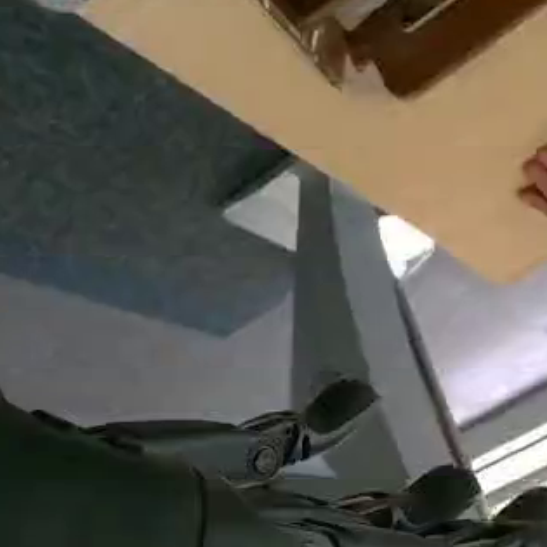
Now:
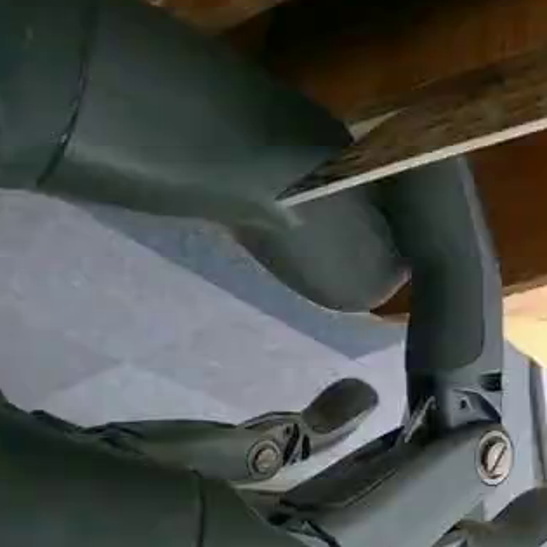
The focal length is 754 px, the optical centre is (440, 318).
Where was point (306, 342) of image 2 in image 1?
[176, 333]
